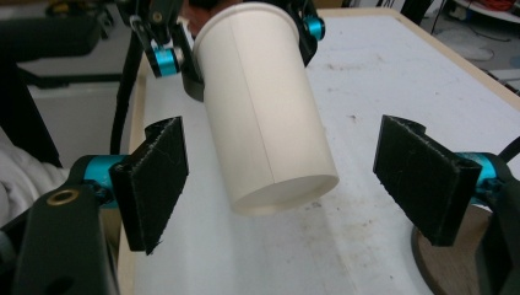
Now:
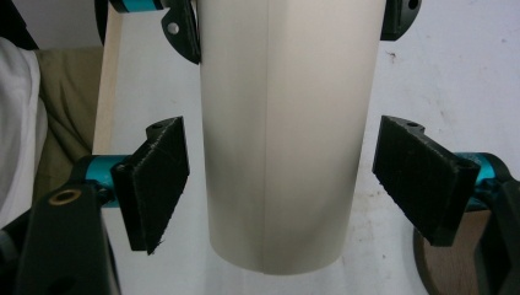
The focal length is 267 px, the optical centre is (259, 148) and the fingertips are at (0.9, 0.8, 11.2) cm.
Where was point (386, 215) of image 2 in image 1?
[383, 239]
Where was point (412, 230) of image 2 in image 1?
[410, 235]
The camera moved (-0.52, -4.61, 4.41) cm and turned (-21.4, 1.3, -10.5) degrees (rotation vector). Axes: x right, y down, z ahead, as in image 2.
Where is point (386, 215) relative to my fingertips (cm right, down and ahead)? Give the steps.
In image 1: (383, 239)
Lens distortion: small
With the camera's turn undone = (383, 239) rotated by (21.4, -1.3, 10.5) degrees = (359, 155)
Parallax in y = 155 - 215 = -60 px
Pixels from centre = 155 - 148 = 7 px
Depth = (focal length * move down - pixels from centre * move ahead) / parallax = (267 * (-4.61) - 7 * 4.41) / (-60) = (-1230.87 - 30.87) / (-60) = -1261.74 / (-60) = 21.0 cm
Right of the camera ≈ 10.1 cm
Down from the camera ≈ 5.4 cm
Offset = (right, down, depth) - fingertips = (10.1, 5.4, 21.0) - (0.9, 0.8, 11.2) = (9.2, 4.6, 9.8) cm
Is that point where the fingertips would close? no
